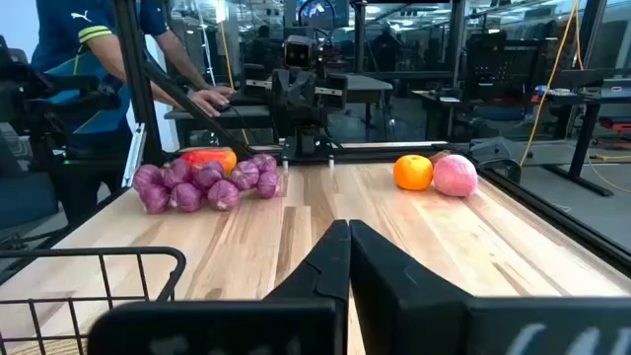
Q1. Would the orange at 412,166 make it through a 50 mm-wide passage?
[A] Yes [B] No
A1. [B] No

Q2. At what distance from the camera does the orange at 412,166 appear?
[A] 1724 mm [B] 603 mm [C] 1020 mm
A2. [B] 603 mm

